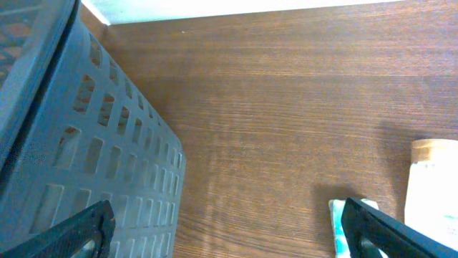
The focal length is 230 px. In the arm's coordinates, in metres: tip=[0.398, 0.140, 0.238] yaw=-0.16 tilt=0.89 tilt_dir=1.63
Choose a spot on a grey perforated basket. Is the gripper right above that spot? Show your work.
Grey perforated basket: at (97, 150)
Spot straight below the gripper: (275, 223)
Gap right in the image ≈ -0.104 m
Gap up in the image ≈ 0.043 m
Image right, in the arm's axes = (cos(yaw), sin(yaw)) = (cos(-0.16), sin(-0.16)) = (0.987, -0.159)
Image up, in the arm's axes = (-sin(yaw), cos(yaw)) = (0.159, 0.987)
Move = gap right * image right + gap up * image up = -0.104 * (0.987, -0.159) + 0.043 * (0.159, 0.987) = (-0.096, 0.059) m
Goal = tip + move = (0.398, 0.140) + (-0.096, 0.059) = (0.302, 0.199) m
Length of the move = sqrt((-0.096)^2 + 0.059^2) = 0.113 m
Lined up (within 0.02 m)? 0.113 >= 0.02, so no
